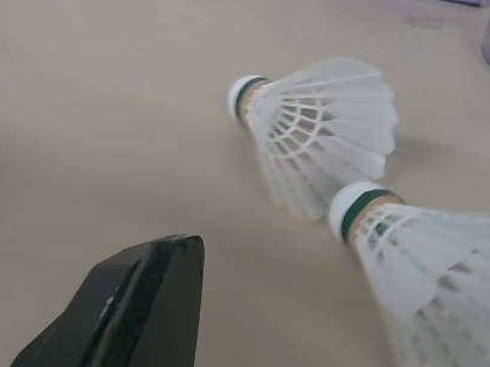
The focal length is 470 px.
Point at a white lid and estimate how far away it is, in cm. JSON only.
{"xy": [352, 191], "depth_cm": 18.4}
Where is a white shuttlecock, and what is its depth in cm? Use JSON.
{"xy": [320, 123], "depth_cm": 19.9}
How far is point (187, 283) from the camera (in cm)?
8.6
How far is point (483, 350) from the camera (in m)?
0.13
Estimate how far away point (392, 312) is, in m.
0.14
